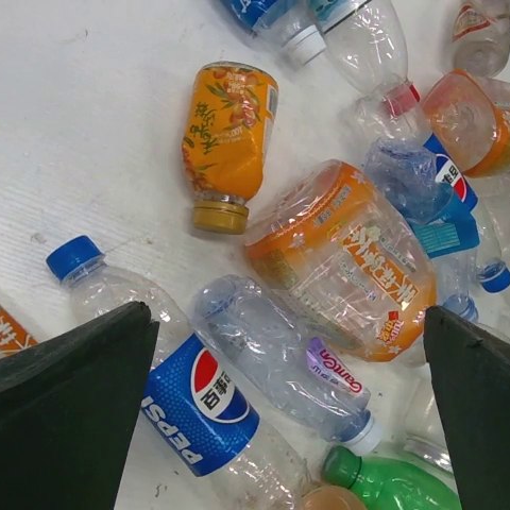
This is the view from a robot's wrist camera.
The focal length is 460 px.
Q: Does aligning the hand with the purple label at column 325, row 363 involve moving right?
A: yes
Q: how much to nudge the hand left or right for the green bottle at column 390, row 483
I need it in mm. Just the number. Use signs: + is right.
A: +76
Q: Distance from the jaw tips to the purple label at column 325, row 363 along the approach axis in mm? Just the number.
A: 88
